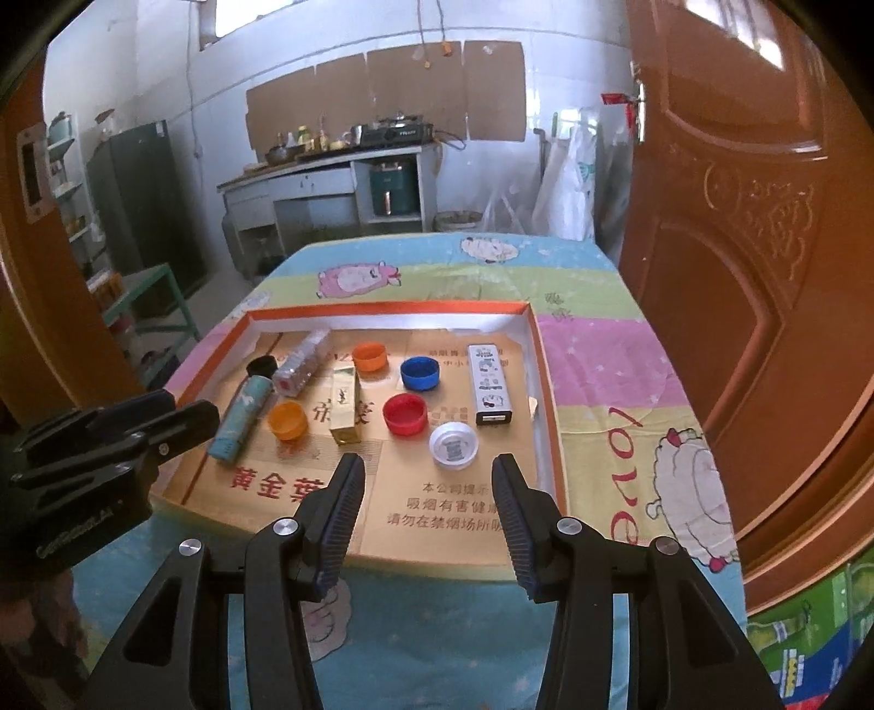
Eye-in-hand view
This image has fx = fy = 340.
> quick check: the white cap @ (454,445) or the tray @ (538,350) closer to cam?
The white cap
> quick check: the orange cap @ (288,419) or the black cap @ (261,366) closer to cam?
The orange cap
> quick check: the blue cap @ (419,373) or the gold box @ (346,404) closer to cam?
The gold box
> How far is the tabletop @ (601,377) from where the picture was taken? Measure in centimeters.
Around 26.4 centimeters
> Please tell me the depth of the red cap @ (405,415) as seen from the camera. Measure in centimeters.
Around 23.8 centimeters
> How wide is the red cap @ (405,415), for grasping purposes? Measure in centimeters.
Around 3.1 centimeters
